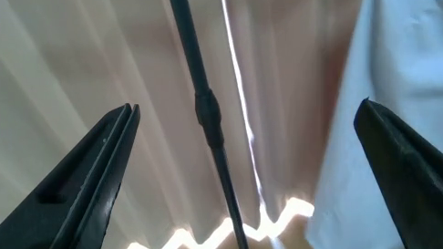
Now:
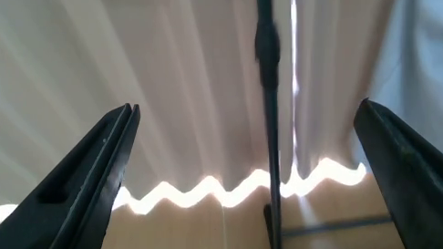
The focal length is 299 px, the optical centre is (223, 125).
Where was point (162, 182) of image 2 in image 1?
[132, 244]
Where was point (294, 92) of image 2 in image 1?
[250, 139]
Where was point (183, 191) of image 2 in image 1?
out of view
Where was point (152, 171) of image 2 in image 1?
[123, 234]
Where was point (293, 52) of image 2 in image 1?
[242, 103]
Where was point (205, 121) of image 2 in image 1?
[169, 176]
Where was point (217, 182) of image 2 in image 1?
[188, 234]
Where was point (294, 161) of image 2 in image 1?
[262, 205]
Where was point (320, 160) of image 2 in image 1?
[287, 201]
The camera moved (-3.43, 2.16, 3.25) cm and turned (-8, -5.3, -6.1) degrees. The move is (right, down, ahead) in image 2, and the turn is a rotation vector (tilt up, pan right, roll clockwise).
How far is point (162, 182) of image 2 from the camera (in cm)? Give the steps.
Same point in image 1: (132, 244)
Lens distortion: small
Without the rotation = (132, 244) rotated by (8, 5.3, 6.1) degrees = (155, 188)
Shift in x = 155 - 162 = -7 px, too small to triangulate
Depth ≈ 111.5 cm
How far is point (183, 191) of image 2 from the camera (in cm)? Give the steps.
Same point in image 1: out of view, so can't triangulate
Depth ≈ 113.2 cm
